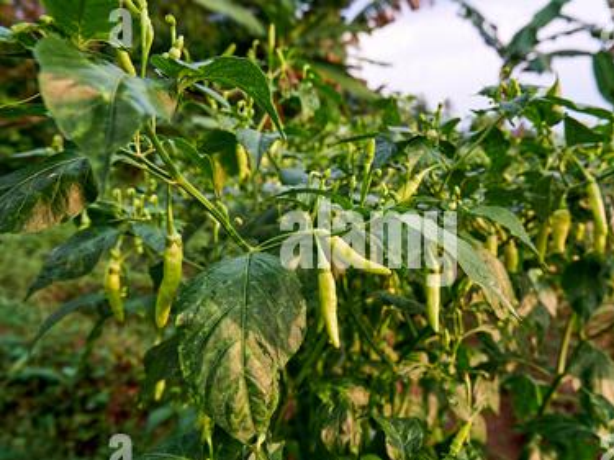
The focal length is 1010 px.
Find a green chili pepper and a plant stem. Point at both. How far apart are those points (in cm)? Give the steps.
Green chili pepper: at (169, 279), depth ≈ 48.0 cm
Plant stem: at (197, 193), depth ≈ 44.8 cm
Difference across the image ≈ 4.3 cm
Depth difference = 48.0 - 44.8 = 3.2 cm
Total distance = sqrt(difference across the image^2 + depth difference^2) = sqrt(4.3^2 + 3.2^2) = 5.4 cm
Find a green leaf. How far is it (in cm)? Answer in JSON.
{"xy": [239, 339], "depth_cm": 42.1}
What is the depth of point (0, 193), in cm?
46.0
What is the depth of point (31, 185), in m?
0.453
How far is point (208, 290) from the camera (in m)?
0.430
